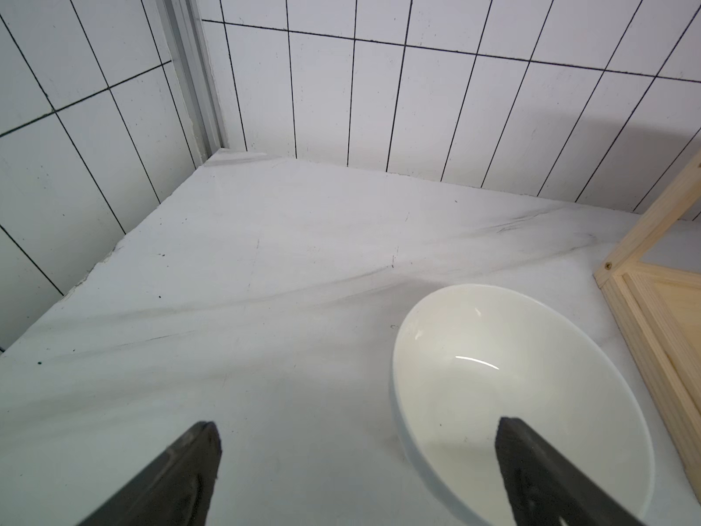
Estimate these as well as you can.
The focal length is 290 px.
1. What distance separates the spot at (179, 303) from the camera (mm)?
around 230 mm
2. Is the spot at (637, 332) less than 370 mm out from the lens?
yes
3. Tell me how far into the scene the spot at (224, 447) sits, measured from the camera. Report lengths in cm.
around 16.7 cm
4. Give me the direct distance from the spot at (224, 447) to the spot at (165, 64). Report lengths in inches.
around 15.6 in
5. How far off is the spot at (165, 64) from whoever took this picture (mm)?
around 349 mm
